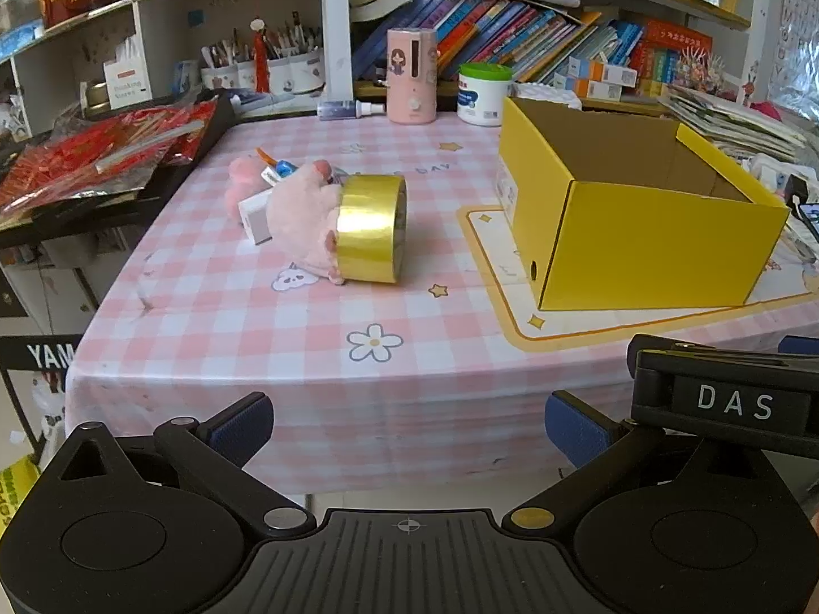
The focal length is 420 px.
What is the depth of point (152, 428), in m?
0.311
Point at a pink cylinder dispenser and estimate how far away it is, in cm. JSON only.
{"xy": [412, 76], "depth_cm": 62.3}
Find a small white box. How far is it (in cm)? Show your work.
Location: (257, 217)
Opposite edges: (254, 194), (255, 245)
Apparent span = √((255 − 254)² + (245 − 194)²) = 51 px
Real span ≈ 5.0 cm
Distance from the camera = focal length × real span ÷ apparent span = 420 × 5.0 ÷ 51 = 41.2 cm
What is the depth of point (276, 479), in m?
0.358
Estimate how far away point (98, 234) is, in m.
0.894
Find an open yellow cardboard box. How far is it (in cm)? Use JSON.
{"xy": [641, 220], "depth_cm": 27.6}
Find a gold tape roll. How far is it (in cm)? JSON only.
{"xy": [373, 229], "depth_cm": 30.9}
